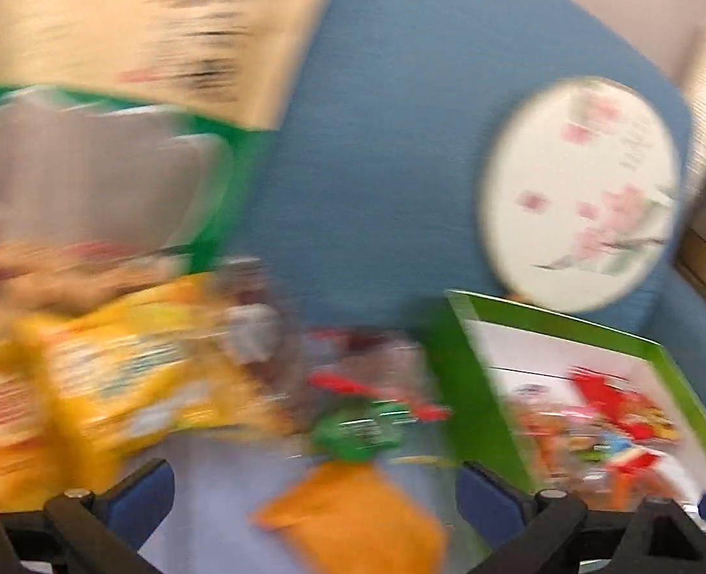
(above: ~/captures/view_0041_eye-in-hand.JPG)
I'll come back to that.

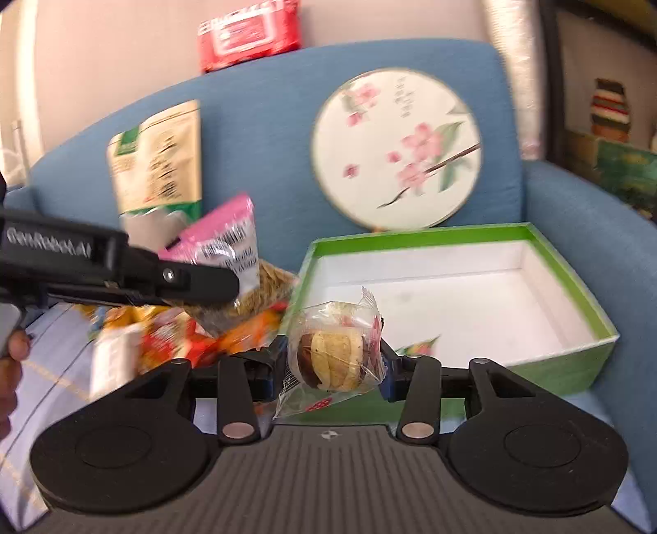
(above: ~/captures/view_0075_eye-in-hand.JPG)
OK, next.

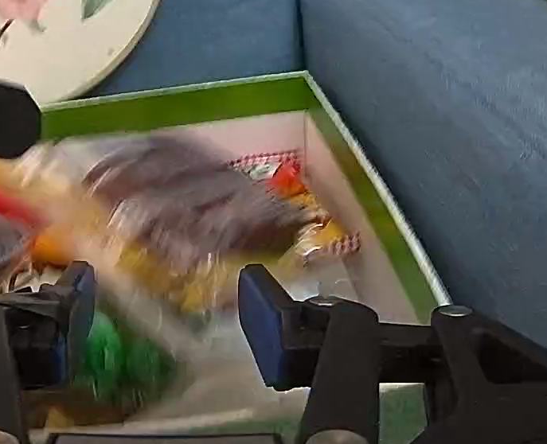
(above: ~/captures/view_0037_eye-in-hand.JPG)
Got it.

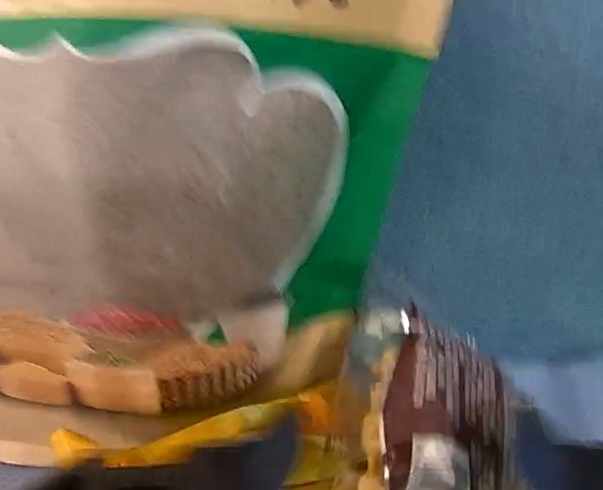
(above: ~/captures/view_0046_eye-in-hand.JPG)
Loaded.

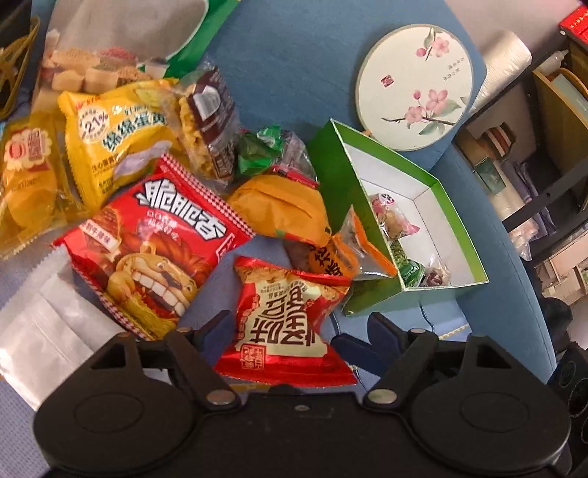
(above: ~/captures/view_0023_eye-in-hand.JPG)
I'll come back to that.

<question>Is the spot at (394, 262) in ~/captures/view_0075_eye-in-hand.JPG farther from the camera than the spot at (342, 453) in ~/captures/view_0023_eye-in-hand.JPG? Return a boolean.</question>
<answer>true</answer>
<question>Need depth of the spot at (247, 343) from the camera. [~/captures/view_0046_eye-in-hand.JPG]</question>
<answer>0.165 m</answer>
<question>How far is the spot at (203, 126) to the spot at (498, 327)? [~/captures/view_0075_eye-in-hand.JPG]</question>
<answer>0.476 m</answer>
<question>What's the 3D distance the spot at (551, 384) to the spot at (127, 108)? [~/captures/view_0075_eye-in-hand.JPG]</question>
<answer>0.713 m</answer>
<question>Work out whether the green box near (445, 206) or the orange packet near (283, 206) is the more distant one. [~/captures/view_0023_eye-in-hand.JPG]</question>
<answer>the green box</answer>
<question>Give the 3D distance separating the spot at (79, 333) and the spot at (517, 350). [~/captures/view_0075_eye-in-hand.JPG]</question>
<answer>0.610 m</answer>
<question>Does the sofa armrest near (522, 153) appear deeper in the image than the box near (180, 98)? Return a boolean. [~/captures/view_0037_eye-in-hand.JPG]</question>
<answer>false</answer>
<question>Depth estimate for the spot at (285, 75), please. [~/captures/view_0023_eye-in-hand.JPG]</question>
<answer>0.257 m</answer>
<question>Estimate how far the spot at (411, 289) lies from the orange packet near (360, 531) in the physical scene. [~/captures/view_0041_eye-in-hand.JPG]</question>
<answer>0.200 m</answer>
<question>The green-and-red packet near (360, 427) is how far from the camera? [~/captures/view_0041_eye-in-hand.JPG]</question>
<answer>0.252 m</answer>
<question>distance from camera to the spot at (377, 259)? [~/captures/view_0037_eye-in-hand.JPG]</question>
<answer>0.240 m</answer>
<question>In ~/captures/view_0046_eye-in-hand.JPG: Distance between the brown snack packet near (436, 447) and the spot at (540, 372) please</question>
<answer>0.125 m</answer>
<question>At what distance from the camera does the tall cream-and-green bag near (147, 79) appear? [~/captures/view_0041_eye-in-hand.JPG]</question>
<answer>0.207 m</answer>
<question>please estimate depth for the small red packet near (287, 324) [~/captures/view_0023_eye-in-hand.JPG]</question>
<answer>0.153 m</answer>
